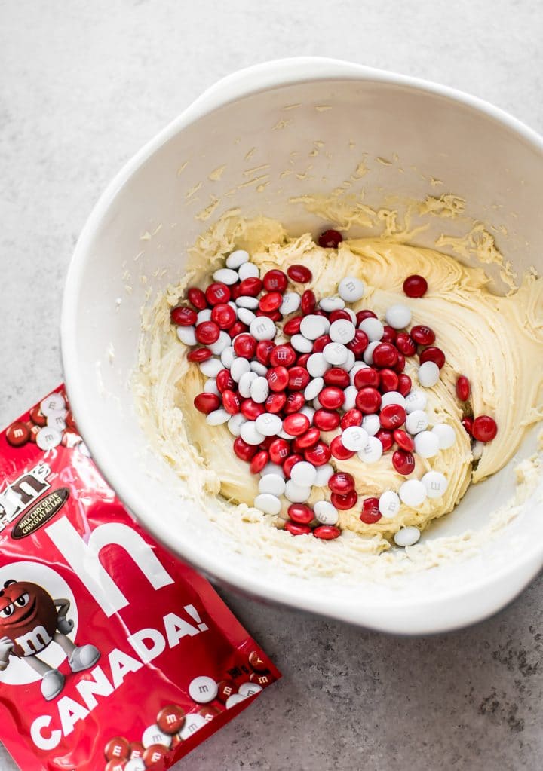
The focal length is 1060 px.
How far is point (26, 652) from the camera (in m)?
0.535
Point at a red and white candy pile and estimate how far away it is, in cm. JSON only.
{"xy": [317, 390], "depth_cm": 54.0}
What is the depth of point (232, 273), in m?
0.551
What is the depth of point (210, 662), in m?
0.544
